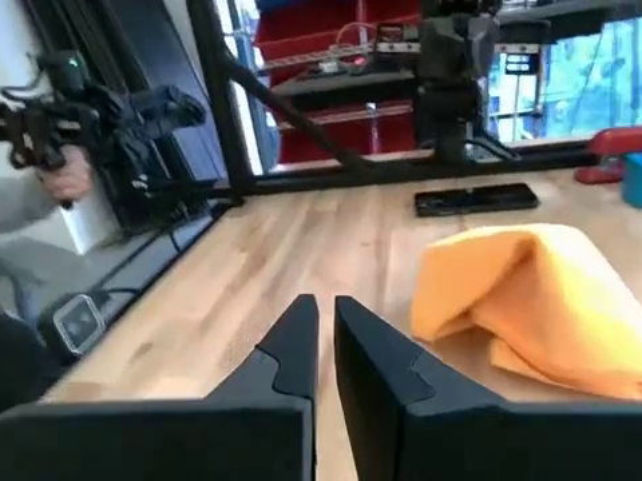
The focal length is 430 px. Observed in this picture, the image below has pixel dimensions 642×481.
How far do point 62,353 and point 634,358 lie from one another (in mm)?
434

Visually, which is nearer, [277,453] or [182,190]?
[277,453]

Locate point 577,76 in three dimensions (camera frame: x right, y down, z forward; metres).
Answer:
(1.851, -1.189, 3.244)

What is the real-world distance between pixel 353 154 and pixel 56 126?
1.501 feet

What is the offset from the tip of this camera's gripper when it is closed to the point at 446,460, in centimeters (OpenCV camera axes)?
(0.9, 0.4, -6.4)

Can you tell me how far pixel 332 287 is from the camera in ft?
1.48

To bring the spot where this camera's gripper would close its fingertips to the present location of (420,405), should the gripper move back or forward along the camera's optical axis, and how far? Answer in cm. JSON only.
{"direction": "back", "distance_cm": 5.1}

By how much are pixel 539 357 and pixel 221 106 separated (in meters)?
0.60

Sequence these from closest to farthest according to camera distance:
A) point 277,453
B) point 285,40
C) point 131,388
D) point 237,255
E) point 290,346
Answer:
point 277,453, point 290,346, point 131,388, point 237,255, point 285,40

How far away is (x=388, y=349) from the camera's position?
0.08m

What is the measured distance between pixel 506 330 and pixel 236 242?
38.2 centimetres

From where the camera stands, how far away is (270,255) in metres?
0.54

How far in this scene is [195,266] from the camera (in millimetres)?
544

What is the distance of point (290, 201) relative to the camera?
2.363 ft

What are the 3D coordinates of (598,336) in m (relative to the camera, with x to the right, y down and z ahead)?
(0.163, 0.056, 0.264)

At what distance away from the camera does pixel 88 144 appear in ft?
2.10

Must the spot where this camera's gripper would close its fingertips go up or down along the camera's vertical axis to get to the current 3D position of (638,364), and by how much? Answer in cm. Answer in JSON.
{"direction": "down", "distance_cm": 5.3}

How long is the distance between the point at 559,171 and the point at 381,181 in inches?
10.31

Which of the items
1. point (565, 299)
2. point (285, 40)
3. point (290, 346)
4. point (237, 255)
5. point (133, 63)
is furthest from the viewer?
point (285, 40)

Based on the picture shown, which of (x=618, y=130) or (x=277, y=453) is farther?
(x=618, y=130)

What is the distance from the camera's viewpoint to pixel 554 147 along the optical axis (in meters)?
0.70

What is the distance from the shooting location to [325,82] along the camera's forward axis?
1.21 m

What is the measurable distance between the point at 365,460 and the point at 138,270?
1.727 ft

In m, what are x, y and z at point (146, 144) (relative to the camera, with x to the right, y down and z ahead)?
(-0.334, -0.182, 0.807)

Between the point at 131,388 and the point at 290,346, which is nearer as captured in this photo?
the point at 290,346

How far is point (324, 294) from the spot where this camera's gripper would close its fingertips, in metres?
0.34

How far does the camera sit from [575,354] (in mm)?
268
